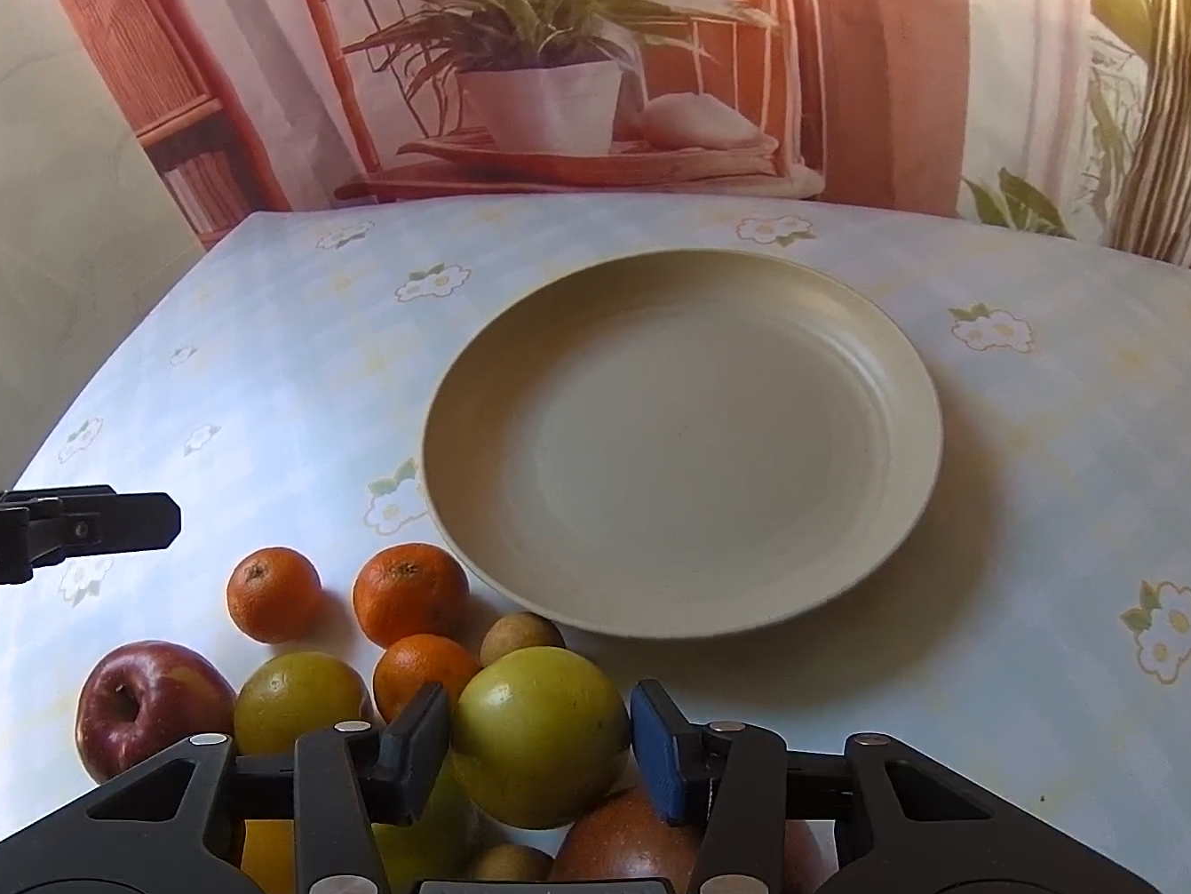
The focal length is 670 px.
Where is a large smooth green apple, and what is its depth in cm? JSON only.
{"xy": [541, 735], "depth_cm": 12.6}
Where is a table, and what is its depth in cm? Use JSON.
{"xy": [1060, 473], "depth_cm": 20.3}
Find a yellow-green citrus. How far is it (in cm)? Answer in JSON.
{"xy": [297, 699], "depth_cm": 18.4}
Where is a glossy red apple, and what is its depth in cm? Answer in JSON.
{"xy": [150, 704], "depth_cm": 18.0}
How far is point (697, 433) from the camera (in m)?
0.252
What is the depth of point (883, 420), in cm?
22.7
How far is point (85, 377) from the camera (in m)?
0.896
